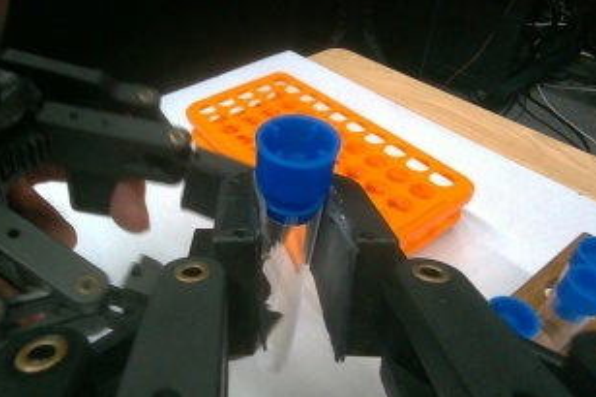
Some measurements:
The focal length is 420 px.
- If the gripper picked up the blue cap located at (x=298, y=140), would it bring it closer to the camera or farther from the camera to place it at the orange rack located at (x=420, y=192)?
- farther
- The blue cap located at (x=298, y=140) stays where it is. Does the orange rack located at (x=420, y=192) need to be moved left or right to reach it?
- left
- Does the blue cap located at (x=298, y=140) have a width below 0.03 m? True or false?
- true
